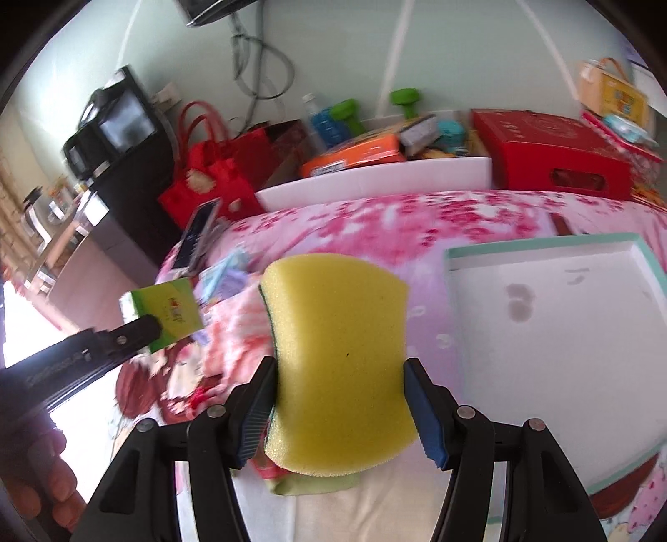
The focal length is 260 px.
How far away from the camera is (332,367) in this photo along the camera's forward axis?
0.100 metres

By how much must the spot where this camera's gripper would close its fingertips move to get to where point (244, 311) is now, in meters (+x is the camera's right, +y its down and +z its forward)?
(-0.087, -0.021, 0.097)

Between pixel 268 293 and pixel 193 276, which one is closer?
pixel 268 293

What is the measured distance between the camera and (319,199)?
0.432 metres

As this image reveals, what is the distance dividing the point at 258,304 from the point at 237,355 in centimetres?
5.2

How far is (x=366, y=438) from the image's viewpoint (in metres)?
0.096

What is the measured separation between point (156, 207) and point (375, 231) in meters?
0.616

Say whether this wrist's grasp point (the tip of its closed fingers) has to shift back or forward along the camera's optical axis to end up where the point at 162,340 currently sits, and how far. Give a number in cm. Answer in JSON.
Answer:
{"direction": "forward", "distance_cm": 2.5}

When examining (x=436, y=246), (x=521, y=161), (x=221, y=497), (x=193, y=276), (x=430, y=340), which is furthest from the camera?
(x=193, y=276)

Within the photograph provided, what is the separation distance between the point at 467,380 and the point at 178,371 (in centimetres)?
33.8

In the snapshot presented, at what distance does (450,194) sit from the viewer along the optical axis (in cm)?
32.7

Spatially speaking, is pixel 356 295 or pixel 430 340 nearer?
pixel 356 295

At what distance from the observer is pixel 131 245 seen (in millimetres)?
512

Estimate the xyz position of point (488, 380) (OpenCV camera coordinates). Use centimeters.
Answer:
(12.1, 6.9, 17.2)

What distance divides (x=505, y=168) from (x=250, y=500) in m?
0.570

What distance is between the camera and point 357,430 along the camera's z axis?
0.095 meters

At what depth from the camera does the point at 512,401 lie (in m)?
0.153

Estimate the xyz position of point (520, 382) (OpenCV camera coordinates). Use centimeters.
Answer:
(14.6, 7.1, 15.9)

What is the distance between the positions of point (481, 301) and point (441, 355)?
0.217 feet

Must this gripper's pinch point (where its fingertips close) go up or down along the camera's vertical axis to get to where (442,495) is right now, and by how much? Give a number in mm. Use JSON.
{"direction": "down", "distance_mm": 109}

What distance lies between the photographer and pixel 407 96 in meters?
0.434

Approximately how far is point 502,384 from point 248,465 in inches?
9.12

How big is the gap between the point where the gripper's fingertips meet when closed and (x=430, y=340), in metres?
0.117

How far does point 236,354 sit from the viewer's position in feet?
0.722

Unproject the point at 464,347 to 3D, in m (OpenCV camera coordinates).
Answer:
(0.108, 0.046, 0.196)

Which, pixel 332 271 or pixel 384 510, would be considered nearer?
pixel 332 271

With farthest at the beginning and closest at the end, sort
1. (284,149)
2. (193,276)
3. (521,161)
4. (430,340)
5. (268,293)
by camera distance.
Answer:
(284,149) → (193,276) → (521,161) → (430,340) → (268,293)
